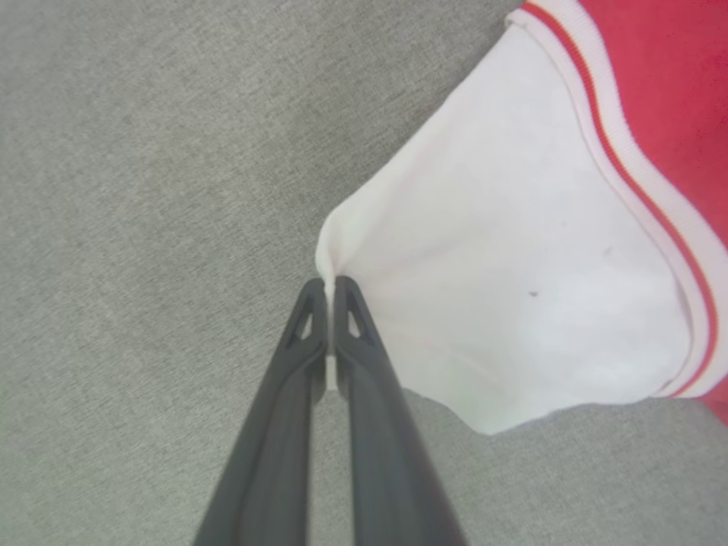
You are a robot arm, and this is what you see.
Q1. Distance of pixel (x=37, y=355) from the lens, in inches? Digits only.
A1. 6

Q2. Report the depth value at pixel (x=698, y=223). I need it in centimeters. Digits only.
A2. 13

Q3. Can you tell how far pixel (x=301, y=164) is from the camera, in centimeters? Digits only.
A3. 14

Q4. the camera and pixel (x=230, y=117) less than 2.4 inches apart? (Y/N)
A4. N

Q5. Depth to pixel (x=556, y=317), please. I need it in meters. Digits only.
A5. 0.14

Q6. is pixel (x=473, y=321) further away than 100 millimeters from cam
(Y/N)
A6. Y

